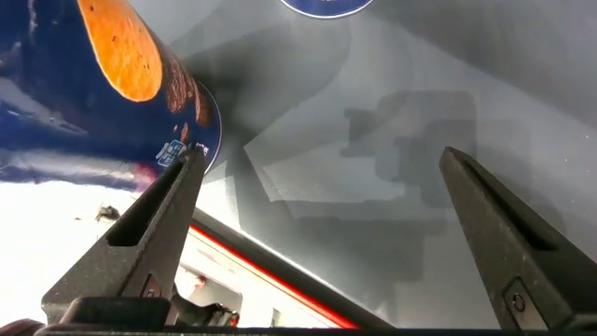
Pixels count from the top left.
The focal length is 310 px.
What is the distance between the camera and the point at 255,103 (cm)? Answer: 16.1cm
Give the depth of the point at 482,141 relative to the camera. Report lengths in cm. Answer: 15.6cm
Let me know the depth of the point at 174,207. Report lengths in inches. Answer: 3.8in
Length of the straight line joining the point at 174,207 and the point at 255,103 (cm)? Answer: 8.2cm
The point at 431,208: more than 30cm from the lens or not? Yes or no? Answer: no
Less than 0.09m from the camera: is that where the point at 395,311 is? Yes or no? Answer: no
